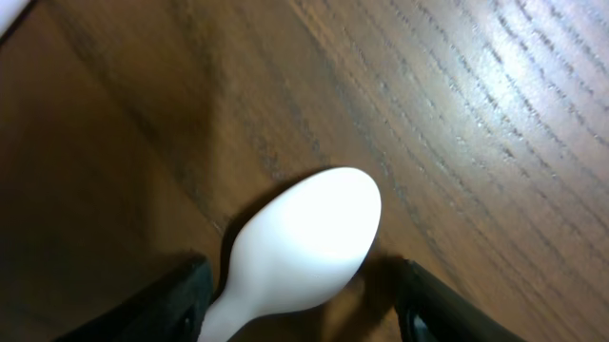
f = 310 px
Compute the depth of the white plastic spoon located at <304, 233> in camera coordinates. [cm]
8.8
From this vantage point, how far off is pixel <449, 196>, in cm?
9.1
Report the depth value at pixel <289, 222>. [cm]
8.8
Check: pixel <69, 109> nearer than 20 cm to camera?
Yes.
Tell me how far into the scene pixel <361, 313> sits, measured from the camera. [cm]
10.1
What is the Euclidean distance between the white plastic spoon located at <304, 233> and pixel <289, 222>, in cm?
0.5
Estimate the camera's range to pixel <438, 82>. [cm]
8.3
